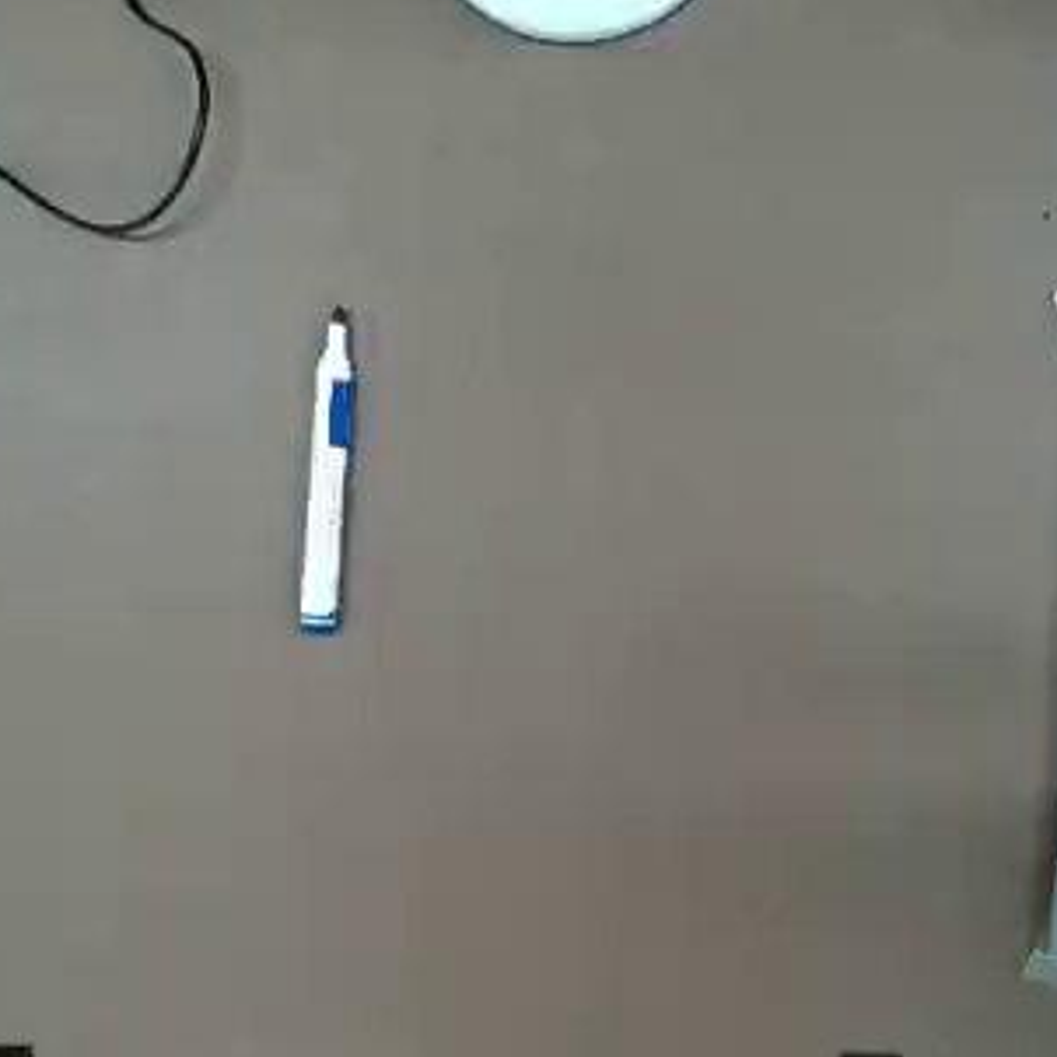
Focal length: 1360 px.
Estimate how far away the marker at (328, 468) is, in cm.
56.8
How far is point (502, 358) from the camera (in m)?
0.573
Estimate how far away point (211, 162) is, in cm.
56.6
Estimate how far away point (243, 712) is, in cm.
58.9
